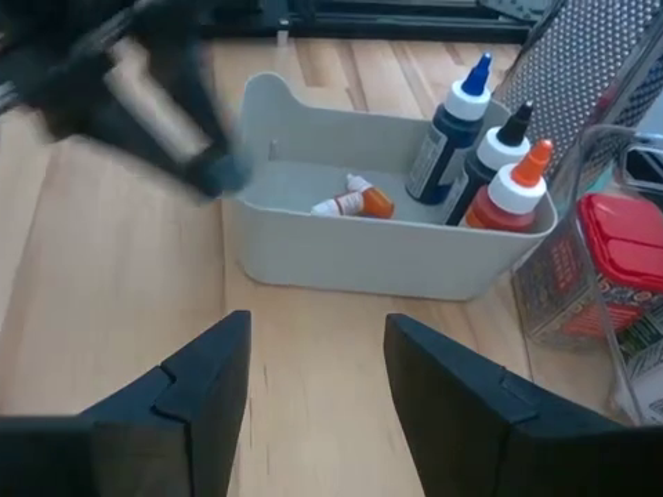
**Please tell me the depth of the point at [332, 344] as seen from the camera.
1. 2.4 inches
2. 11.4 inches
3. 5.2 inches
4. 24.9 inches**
2. 11.4 inches

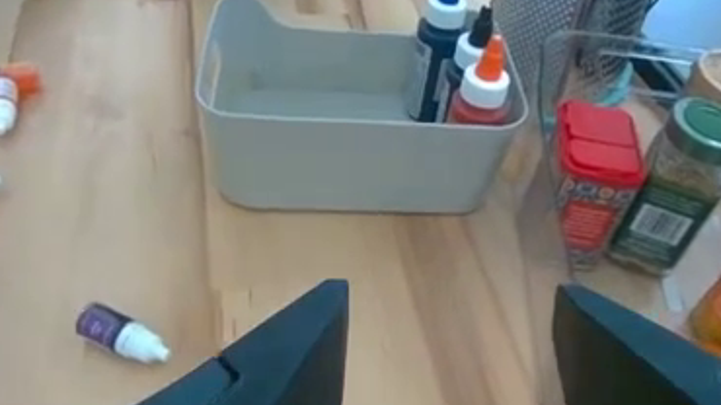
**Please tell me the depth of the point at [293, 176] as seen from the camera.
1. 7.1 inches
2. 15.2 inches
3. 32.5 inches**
2. 15.2 inches

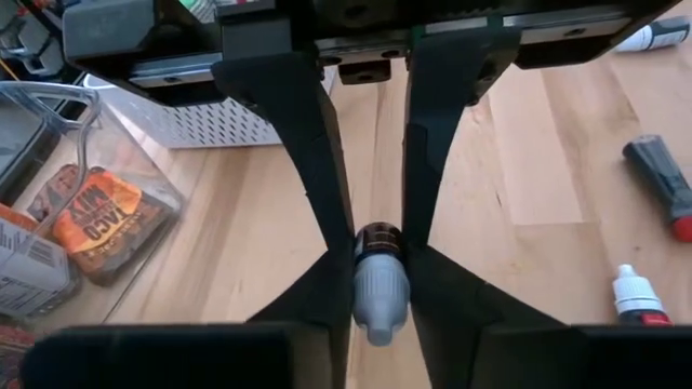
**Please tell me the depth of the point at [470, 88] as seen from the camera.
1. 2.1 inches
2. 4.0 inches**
2. 4.0 inches

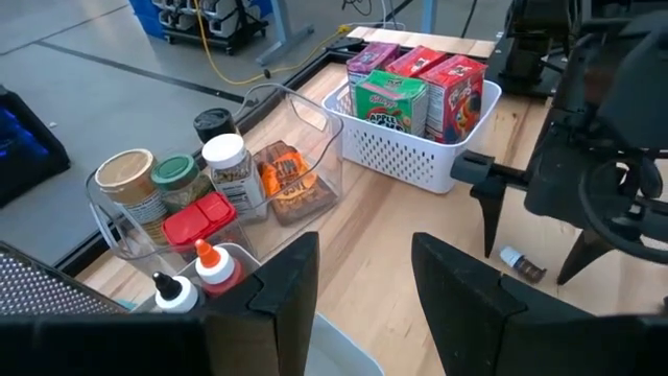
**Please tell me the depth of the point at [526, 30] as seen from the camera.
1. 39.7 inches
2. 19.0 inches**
2. 19.0 inches

